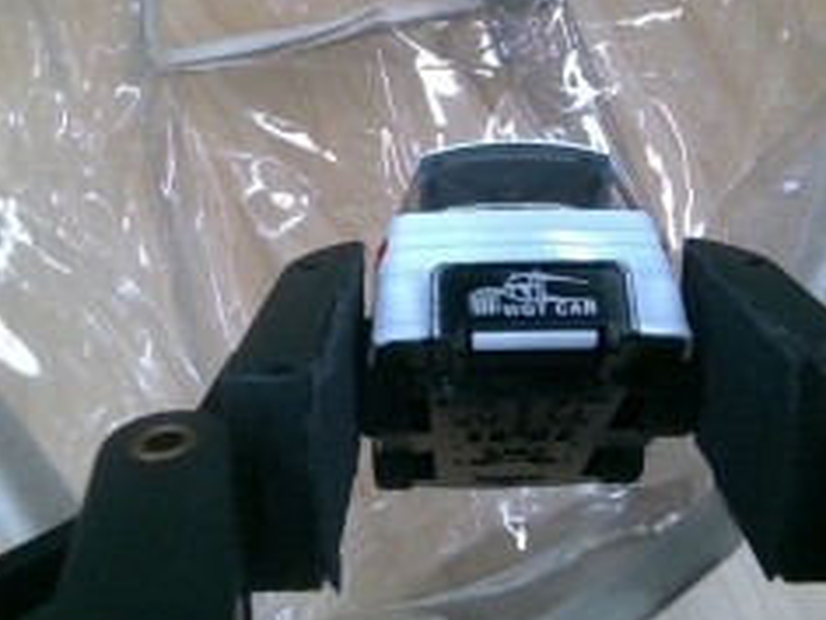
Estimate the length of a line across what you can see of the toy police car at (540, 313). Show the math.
True size ≈ 3.8 cm
Endpoints: (372, 318), (680, 309)
Size in the image = √((680 − 372)² + (318 − 309)²) = 308 px
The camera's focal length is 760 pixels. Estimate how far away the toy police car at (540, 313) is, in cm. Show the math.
Distance = focal length × true size ÷ size in the image = 760 × 3.8 ÷ 308 = 9.4 cm
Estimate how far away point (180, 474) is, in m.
0.064
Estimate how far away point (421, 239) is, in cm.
10.1
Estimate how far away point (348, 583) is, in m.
0.254
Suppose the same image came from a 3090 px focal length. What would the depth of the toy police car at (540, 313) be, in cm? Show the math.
Distance = focal length × true size ÷ size in the image = 3090 × 3.8 ÷ 308 = 38.1 cm
